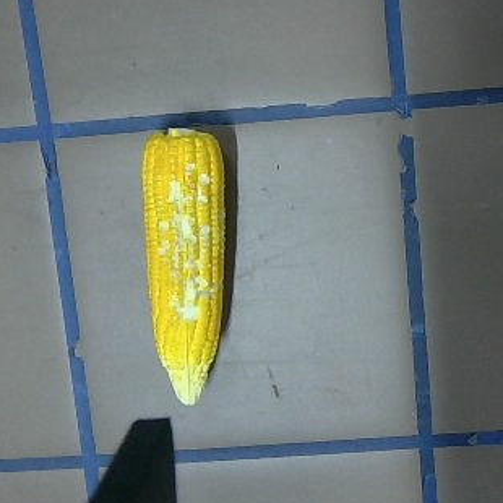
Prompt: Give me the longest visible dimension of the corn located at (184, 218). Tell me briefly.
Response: Roughly 7.1 in.

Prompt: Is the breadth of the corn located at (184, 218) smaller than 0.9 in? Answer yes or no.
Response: No.

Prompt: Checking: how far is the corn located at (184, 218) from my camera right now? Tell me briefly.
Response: About 18.1 in from the camera.

